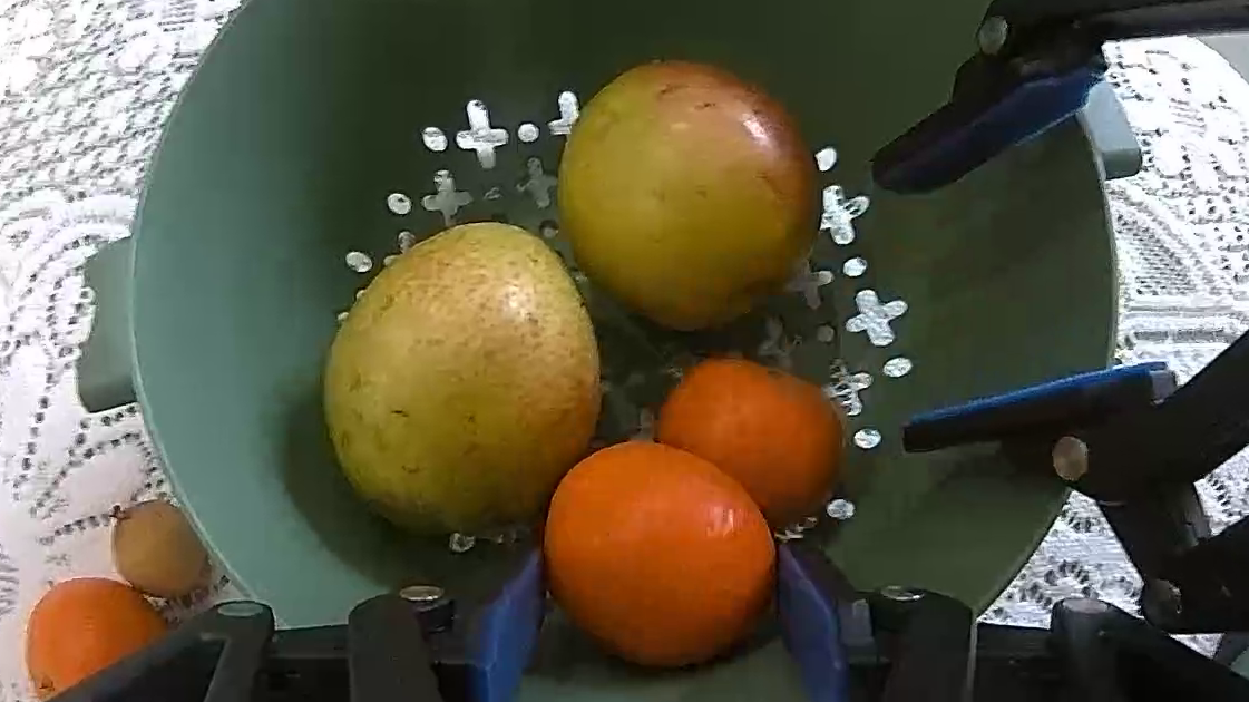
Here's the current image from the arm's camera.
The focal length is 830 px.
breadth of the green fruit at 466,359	6 cm
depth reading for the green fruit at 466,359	16 cm
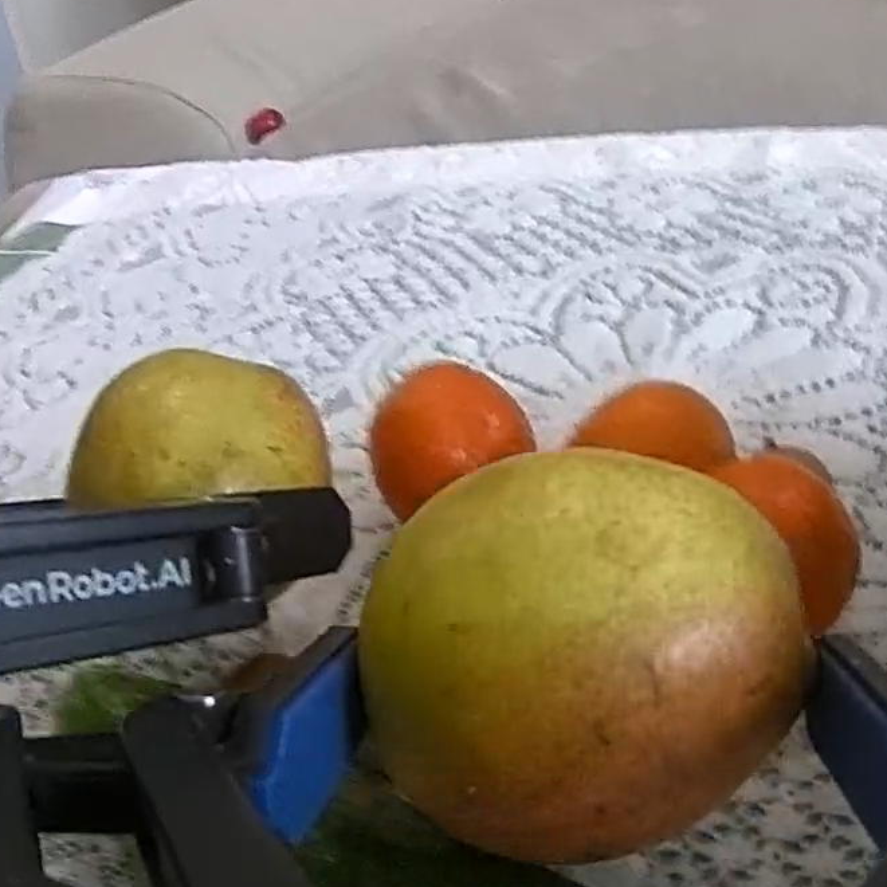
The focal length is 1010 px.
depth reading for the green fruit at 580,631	11 cm
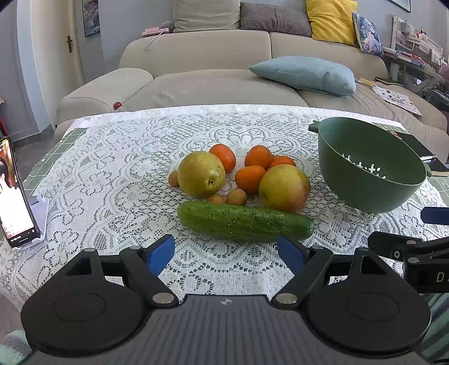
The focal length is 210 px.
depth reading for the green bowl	33 cm
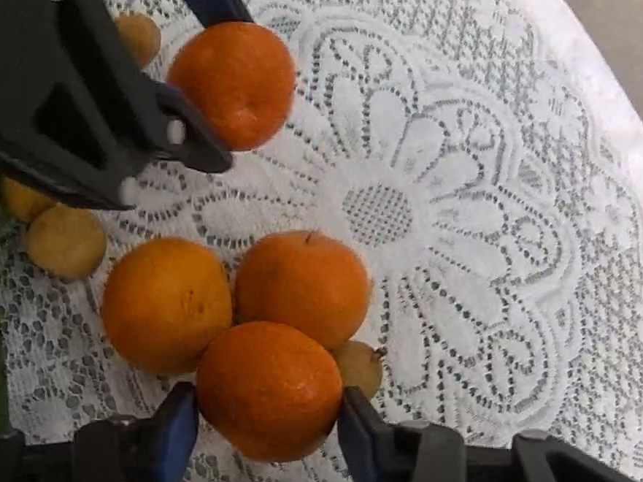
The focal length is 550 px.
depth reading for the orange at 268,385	13 cm
